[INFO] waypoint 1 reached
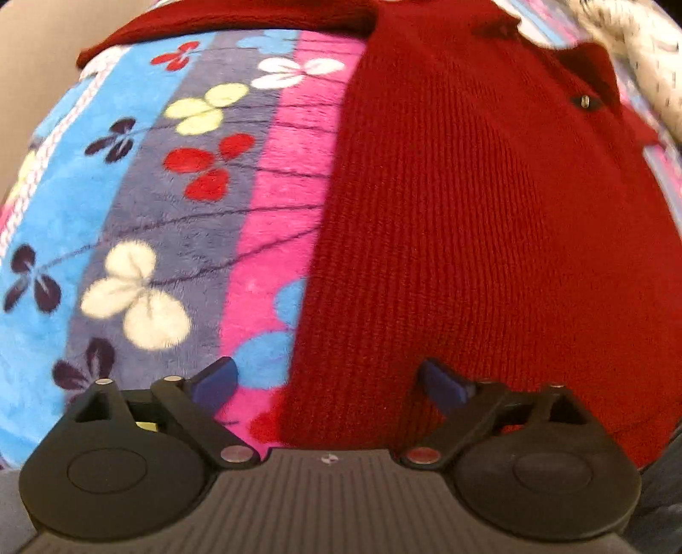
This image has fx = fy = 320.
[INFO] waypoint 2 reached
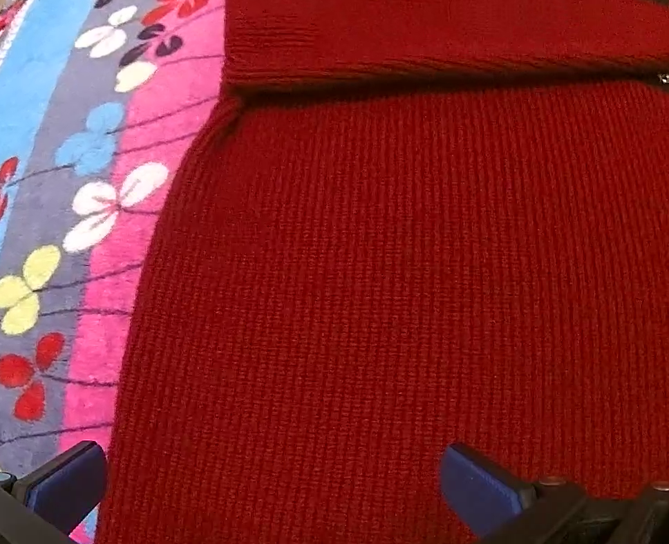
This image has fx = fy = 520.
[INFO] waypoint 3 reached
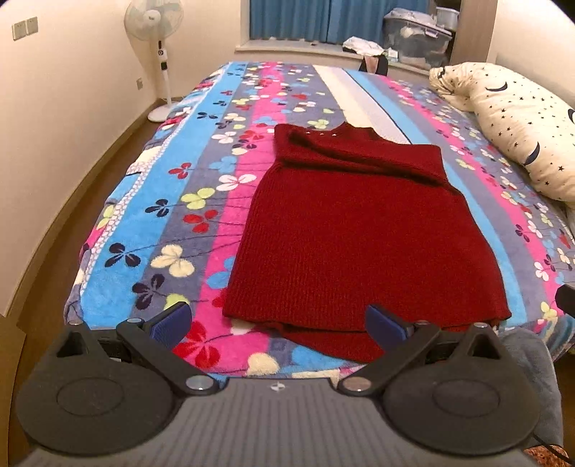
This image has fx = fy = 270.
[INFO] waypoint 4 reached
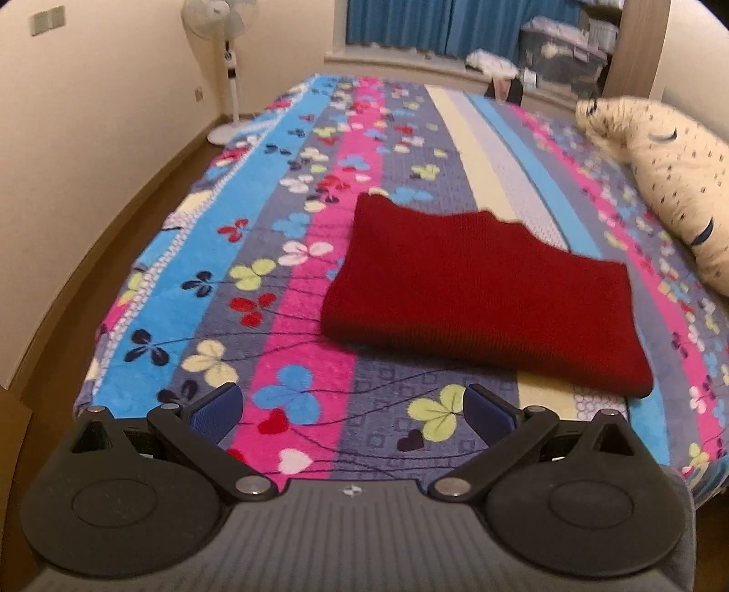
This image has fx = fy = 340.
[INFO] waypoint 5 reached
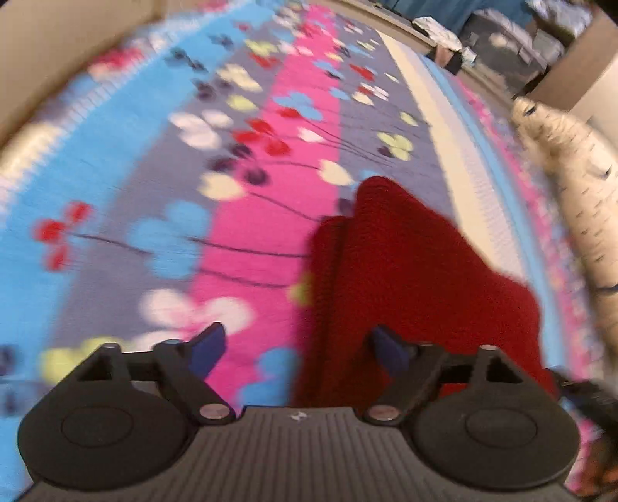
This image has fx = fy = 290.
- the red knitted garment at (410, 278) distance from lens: 19cm
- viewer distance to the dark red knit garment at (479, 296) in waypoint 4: 44cm
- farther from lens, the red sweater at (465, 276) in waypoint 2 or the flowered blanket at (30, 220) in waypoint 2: the flowered blanket
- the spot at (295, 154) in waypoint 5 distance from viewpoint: 31cm
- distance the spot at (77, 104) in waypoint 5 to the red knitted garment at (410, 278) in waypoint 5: 40cm
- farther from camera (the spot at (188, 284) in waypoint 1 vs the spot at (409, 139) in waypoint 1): the spot at (409, 139) in waypoint 1
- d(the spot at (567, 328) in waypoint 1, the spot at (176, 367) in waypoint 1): 22cm
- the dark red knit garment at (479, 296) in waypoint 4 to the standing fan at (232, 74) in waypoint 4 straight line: 198cm
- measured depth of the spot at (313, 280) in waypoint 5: 24cm
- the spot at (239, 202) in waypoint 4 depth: 59cm
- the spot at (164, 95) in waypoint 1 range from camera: 19cm
